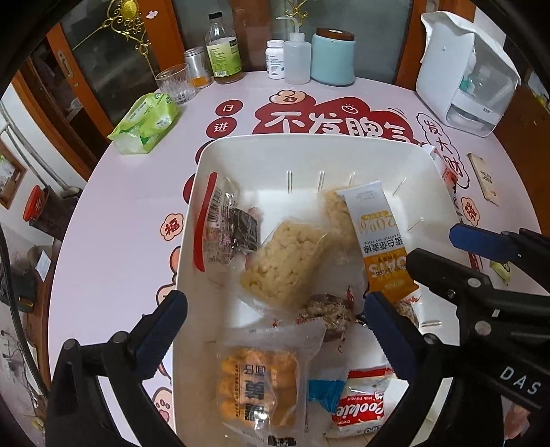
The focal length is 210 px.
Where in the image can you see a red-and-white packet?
[361, 406]

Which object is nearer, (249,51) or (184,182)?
(184,182)

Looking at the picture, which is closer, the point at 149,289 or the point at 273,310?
the point at 273,310

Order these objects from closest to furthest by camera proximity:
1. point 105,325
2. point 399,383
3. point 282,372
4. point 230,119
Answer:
1. point 282,372
2. point 399,383
3. point 105,325
4. point 230,119

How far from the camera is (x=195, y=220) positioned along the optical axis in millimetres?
167

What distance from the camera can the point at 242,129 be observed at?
0.326 meters

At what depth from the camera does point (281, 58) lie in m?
0.348

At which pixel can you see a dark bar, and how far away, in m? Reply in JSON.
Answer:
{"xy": [246, 230], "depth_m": 0.208}

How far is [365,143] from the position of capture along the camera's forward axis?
188 millimetres

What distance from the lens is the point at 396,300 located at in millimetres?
156

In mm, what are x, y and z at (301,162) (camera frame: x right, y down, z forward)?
(31, -76, 219)

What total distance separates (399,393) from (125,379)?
0.831ft

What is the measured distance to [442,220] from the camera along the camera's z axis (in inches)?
6.43

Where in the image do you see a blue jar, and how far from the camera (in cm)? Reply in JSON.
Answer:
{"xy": [332, 57], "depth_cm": 32.1}

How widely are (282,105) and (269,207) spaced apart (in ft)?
0.778

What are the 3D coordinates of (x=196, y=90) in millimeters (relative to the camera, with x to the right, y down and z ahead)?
(-194, -356, 417)

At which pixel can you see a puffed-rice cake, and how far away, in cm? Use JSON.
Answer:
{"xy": [282, 265], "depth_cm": 18.3}

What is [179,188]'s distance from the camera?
0.280 meters

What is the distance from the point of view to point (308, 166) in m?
0.224

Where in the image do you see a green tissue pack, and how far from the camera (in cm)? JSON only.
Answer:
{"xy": [148, 124], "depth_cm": 31.2}

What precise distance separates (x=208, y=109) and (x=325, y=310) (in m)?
0.413

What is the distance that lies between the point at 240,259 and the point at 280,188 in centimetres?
10.0
